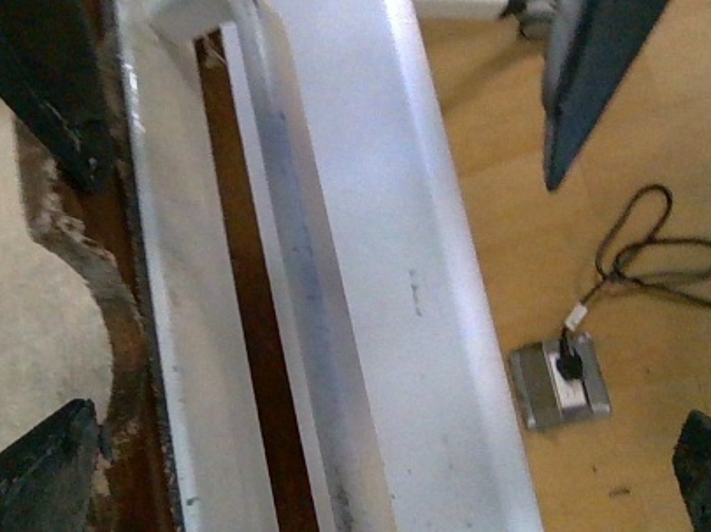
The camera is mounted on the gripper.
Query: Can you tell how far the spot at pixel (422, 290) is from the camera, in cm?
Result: 30.9cm.
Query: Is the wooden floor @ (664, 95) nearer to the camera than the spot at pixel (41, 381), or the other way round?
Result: The spot at pixel (41, 381).
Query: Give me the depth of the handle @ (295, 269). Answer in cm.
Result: 14.0cm.
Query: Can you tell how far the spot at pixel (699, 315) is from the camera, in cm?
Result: 98.6cm.
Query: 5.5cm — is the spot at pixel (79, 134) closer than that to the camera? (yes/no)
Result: No.
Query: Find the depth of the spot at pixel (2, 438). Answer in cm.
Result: 22.5cm.
